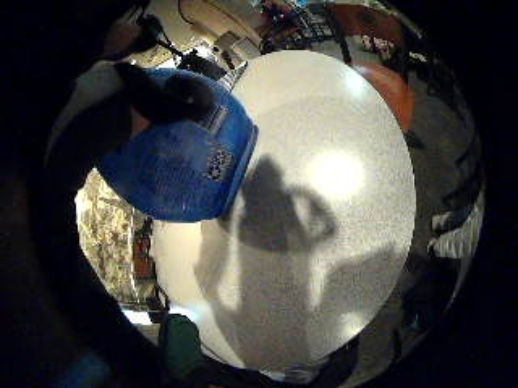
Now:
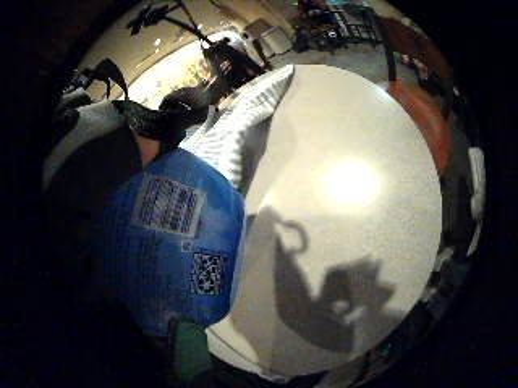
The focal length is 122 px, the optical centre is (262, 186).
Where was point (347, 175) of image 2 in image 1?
[269, 98]
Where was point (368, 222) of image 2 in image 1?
[287, 110]
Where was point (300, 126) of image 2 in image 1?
[243, 93]
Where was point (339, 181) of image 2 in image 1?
[264, 103]
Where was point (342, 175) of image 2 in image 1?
[266, 99]
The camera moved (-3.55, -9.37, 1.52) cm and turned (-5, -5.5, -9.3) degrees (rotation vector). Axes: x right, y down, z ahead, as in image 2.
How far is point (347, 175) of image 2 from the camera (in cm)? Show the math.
Match in image 1: (269, 98)
Lens distortion: too large to triangulate
Depth ≈ 8.8 cm
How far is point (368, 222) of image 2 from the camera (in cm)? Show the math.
Match in image 1: (287, 110)
Lens distortion: too large to triangulate
Depth ≈ 6.8 cm
